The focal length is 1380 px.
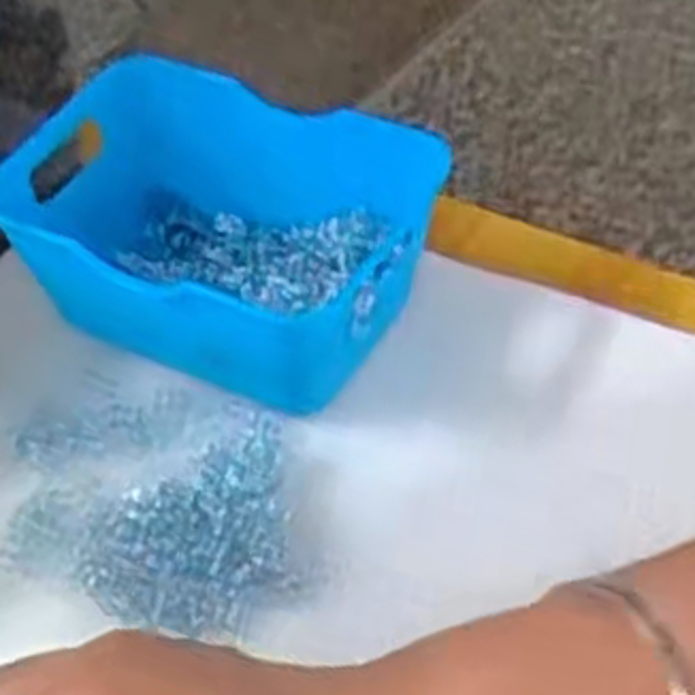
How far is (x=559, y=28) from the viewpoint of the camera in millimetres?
1443

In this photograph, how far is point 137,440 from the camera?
490mm

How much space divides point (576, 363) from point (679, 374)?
0.035 meters

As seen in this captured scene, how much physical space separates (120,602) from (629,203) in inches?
37.31

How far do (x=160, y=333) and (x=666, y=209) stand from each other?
88.3 cm

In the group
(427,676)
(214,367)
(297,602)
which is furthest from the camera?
(214,367)

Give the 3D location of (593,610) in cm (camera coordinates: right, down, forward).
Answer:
(6.1, 6.5, 34.4)

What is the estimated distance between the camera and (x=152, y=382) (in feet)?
1.673

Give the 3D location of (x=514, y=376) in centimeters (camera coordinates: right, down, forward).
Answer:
(6.1, 1.1, 50.6)

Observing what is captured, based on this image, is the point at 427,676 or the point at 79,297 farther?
the point at 79,297

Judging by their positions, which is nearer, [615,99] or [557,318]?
[557,318]

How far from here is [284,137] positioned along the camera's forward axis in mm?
530

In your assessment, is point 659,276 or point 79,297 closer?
point 79,297

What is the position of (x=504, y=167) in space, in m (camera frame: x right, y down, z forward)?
(0.148, -0.171, 1.326)

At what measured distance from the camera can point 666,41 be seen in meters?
1.435

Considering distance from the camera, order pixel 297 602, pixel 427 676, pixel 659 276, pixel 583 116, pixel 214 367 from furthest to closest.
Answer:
pixel 583 116 → pixel 659 276 → pixel 214 367 → pixel 297 602 → pixel 427 676

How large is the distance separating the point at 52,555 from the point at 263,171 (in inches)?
6.77

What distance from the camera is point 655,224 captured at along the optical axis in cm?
129.6

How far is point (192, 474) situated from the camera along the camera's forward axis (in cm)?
47.3

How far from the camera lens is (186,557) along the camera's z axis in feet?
1.468

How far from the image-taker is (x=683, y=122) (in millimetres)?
1327

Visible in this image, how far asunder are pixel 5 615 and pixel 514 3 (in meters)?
1.130

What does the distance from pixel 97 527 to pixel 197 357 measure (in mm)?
72
